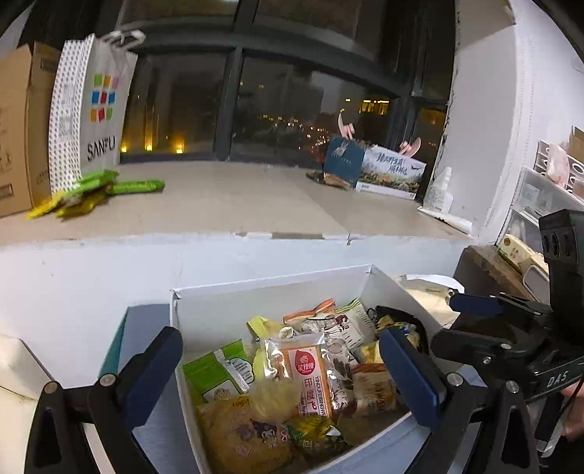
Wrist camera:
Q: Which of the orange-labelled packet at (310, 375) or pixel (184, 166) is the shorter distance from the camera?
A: orange-labelled packet at (310, 375)
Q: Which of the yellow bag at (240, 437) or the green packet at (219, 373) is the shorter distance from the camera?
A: yellow bag
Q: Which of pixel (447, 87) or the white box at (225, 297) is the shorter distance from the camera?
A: white box at (225, 297)
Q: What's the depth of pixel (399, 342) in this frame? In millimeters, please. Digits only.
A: 91
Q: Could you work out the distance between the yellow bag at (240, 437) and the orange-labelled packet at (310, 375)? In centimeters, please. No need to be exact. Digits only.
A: 10
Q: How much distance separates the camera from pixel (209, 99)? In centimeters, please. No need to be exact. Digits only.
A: 68
